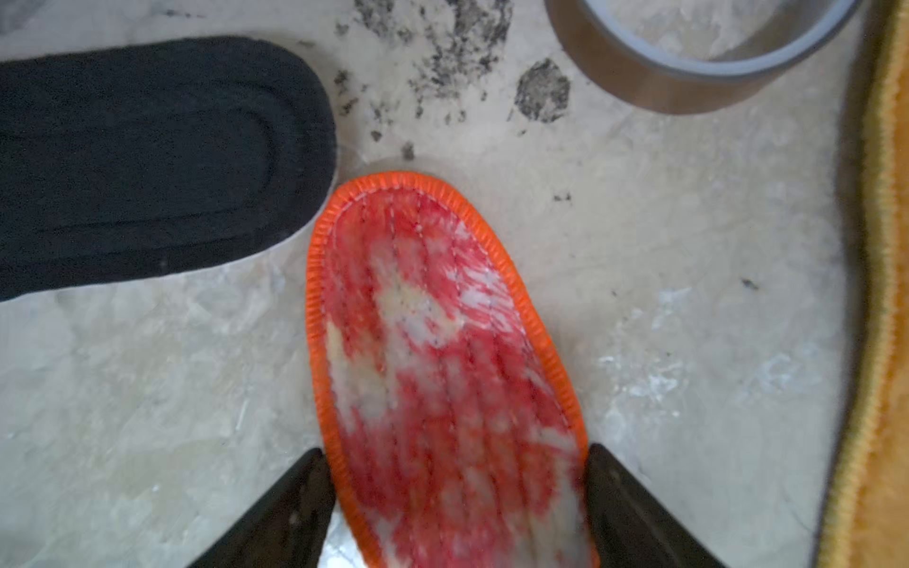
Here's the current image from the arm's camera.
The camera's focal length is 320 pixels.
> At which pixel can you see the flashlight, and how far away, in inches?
I can't spot any flashlight.
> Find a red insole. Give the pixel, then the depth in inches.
x=432, y=319, 4 inches
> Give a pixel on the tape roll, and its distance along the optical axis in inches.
x=689, y=84, 3 inches
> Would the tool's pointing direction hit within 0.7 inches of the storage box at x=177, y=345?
This photo doesn't show any storage box.
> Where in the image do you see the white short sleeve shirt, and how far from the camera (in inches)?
This photo doesn't show any white short sleeve shirt.
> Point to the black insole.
x=148, y=148
